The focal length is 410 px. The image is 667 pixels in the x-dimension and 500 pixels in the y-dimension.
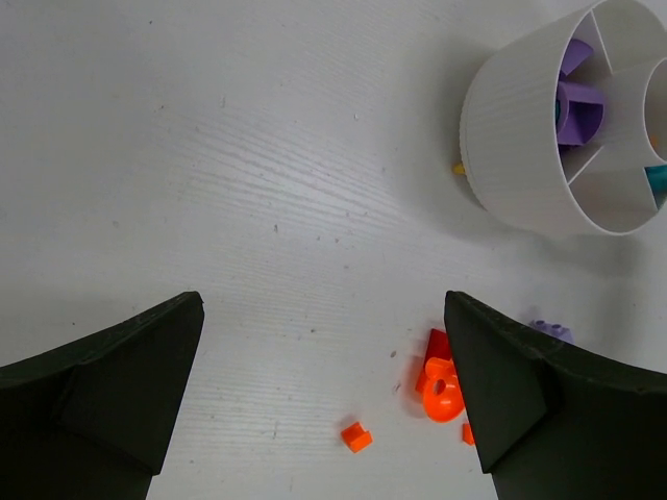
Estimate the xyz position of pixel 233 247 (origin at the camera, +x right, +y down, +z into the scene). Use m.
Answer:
(-0.062, -0.005, 0.246)

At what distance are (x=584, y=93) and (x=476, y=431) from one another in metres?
0.22

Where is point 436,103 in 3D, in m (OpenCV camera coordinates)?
(0.075, -0.115, 0.306)

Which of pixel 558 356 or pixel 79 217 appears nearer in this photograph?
pixel 558 356

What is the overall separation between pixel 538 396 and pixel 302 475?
243 mm

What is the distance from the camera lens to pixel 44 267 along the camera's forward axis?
203mm

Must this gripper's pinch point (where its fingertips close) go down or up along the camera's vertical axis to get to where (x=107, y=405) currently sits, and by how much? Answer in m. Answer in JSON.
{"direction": "down", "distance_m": 0.018}

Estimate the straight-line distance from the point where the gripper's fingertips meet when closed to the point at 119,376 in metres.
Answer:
0.07

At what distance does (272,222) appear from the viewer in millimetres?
256

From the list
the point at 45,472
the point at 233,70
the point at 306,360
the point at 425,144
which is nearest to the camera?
the point at 45,472

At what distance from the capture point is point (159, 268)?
22.8cm

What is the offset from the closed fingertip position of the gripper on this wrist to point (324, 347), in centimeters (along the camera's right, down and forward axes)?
(-0.2, 4.7, 13.0)

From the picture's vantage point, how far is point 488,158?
0.27 meters

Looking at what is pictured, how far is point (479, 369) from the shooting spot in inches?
4.49

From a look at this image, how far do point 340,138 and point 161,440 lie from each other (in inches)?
8.30

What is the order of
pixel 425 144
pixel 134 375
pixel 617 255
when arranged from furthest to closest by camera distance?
1. pixel 617 255
2. pixel 425 144
3. pixel 134 375

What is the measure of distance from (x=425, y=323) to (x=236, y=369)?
14.8cm

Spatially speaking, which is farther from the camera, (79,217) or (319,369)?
(319,369)

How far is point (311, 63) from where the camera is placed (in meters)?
0.26

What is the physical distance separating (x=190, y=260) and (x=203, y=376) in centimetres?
7.0

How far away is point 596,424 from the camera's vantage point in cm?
6.2

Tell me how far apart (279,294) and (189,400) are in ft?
0.27

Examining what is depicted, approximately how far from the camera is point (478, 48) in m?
0.32

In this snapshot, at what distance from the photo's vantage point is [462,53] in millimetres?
314

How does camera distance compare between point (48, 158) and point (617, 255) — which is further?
point (617, 255)

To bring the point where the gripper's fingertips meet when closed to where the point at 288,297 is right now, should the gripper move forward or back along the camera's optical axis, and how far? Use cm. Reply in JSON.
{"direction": "forward", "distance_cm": 11.5}

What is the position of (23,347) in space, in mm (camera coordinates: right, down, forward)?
(-157, 46, 202)
